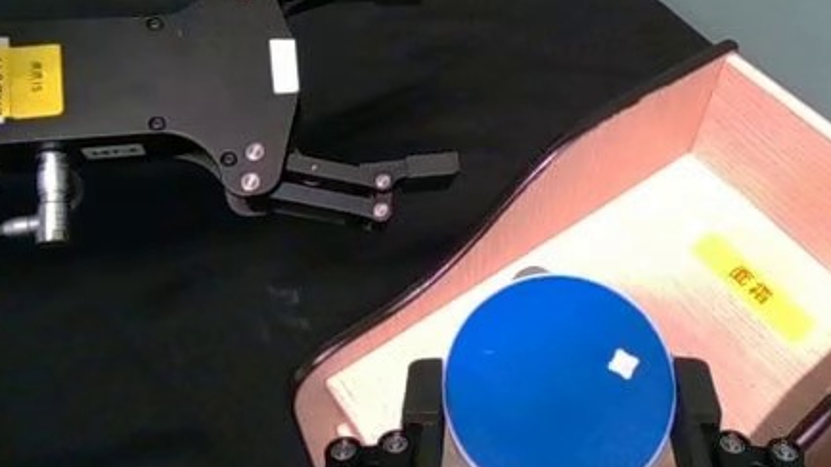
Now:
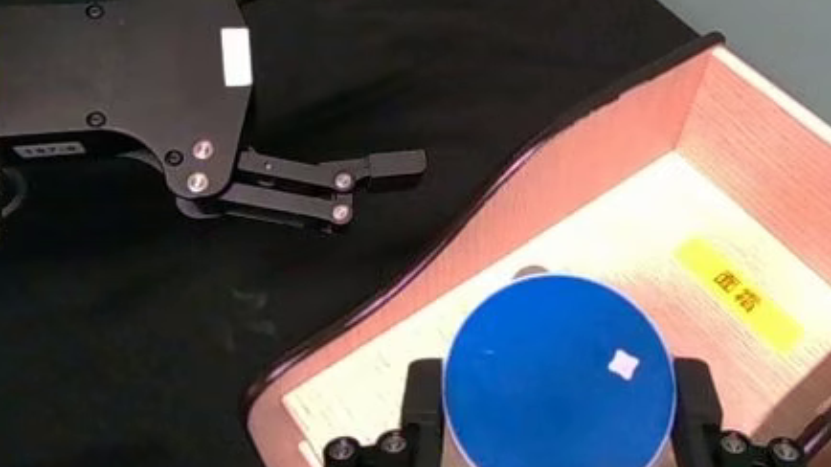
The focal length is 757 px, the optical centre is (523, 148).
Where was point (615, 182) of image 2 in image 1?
[635, 183]
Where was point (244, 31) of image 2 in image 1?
[290, 42]
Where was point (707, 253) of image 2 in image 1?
[722, 249]
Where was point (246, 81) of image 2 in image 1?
[293, 88]
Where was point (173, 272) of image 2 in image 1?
[213, 270]
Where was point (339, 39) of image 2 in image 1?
[366, 48]
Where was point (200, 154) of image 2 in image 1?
[252, 155]
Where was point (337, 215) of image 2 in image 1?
[378, 212]
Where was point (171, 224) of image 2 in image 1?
[215, 222]
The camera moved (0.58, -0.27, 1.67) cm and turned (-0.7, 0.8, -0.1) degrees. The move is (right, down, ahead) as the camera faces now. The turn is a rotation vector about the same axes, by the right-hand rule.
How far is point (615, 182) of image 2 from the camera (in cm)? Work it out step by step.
Same point in image 1: (635, 183)
Lens distortion: small
Corrected for the turn = (635, 183) rotated by (0.7, -0.8, 0.1) degrees = (624, 174)
Shift in x = 624 − 615 = 9 px, too small to triangulate
Depth ≈ 28.2 cm
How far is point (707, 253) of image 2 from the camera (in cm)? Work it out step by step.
Same point in image 1: (722, 249)
Lens distortion: small
Corrected for the turn = (722, 249) rotated by (0.7, -0.8, 0.1) degrees = (710, 240)
Shift in y = 240 − 253 = -13 px
Pixels from centre = 240 − 148 = 92 px
Depth = (focal length × move down − pixels from centre × move ahead) / shift = (757 × (-0.27) − 92 × 1.67) / (-13) = (-204.39 − 153.64) / (-13) = -358.03 / (-13) = 27.5 cm
